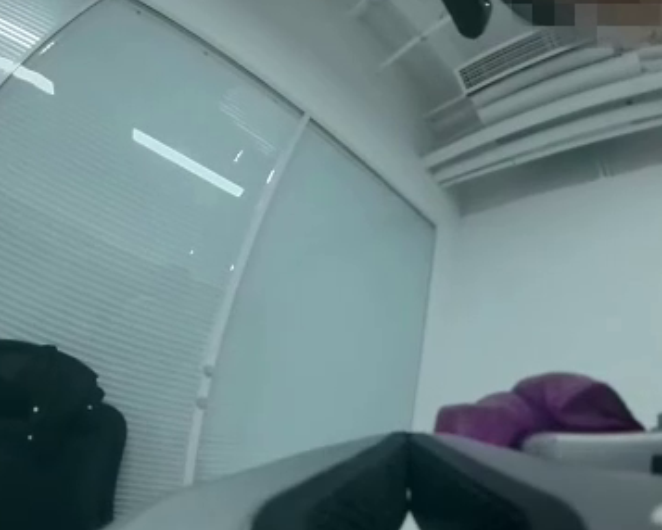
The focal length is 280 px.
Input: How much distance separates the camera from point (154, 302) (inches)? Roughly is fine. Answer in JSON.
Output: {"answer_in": 34}
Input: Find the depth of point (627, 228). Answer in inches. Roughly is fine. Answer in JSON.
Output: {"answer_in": 40}
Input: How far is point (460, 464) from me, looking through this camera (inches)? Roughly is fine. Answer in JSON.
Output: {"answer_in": 3}
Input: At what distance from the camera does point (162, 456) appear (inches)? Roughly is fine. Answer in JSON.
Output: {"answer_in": 30}
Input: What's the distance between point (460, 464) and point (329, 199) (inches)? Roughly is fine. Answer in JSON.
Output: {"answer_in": 53}
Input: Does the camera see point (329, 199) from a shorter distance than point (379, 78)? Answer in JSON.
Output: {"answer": true}
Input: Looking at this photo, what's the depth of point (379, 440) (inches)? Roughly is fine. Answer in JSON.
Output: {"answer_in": 4}
